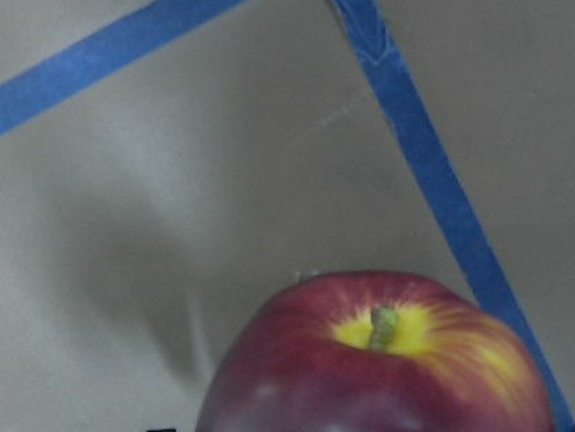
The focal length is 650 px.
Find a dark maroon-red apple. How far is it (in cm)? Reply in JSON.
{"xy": [376, 411], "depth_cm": 12.9}
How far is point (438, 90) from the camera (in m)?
0.160
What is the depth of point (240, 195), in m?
0.163
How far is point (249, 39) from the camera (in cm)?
15.4
